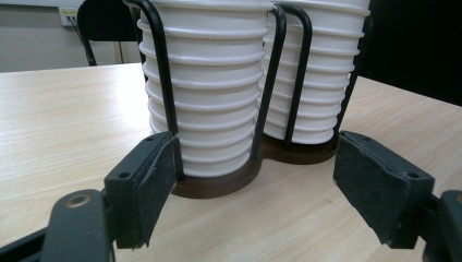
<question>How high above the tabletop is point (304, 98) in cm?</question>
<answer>Its height is 6.2 centimetres.</answer>
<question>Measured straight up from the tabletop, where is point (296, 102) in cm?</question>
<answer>Its height is 6.0 centimetres.</answer>
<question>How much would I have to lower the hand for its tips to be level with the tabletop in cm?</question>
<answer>The tips are 7.1 centimetres up.</answer>
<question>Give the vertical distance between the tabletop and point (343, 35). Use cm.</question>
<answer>Its height is 11.4 centimetres.</answer>
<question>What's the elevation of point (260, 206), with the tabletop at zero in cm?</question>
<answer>It's 0.0 centimetres up.</answer>
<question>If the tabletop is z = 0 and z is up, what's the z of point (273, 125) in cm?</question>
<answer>It's 2.9 centimetres up.</answer>
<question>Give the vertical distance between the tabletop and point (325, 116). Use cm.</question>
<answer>It's 4.6 centimetres up.</answer>
